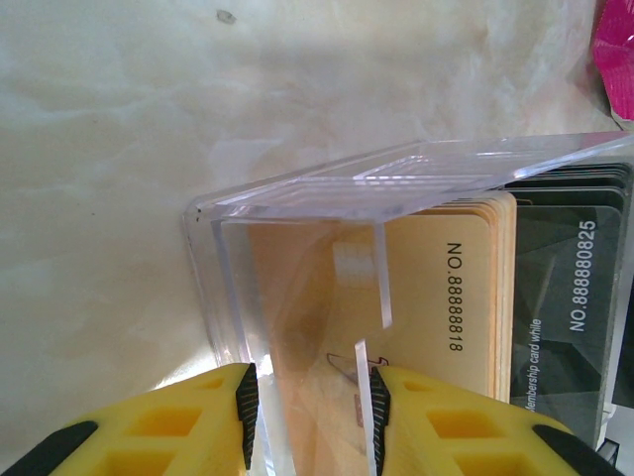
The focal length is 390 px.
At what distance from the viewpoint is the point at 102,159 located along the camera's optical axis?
8.0 centimetres

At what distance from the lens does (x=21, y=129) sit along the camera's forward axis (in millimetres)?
71

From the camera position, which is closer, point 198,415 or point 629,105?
point 198,415

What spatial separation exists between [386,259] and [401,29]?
0.090m

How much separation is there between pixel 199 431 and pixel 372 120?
0.104 m

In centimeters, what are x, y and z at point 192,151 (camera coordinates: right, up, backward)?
(-2.8, 2.1, -9.2)

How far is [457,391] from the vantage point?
7.5 cm

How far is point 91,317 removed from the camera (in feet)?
0.276

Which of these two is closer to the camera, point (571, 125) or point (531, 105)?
point (531, 105)

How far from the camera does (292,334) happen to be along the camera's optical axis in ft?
0.334

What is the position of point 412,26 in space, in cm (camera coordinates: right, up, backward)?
(3.5, 7.4, -13.3)

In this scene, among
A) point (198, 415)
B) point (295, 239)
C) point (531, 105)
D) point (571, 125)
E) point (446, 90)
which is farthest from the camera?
point (571, 125)

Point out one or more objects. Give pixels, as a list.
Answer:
- clear card box (297,199)

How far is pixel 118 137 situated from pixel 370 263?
5.9 centimetres

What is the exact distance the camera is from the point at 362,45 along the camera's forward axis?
120 millimetres

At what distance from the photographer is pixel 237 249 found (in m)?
0.101

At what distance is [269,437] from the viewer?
122 mm

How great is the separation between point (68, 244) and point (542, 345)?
109 millimetres
